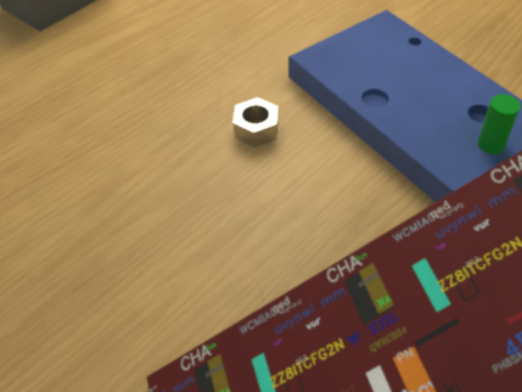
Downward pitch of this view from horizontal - 51°
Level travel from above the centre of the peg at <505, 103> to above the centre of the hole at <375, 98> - 2.9 inches
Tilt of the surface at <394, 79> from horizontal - 0°
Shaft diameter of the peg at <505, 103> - 0.6 inches
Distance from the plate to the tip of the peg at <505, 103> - 1.2 inches
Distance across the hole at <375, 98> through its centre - 0.7 inches
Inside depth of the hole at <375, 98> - 0.2 inches
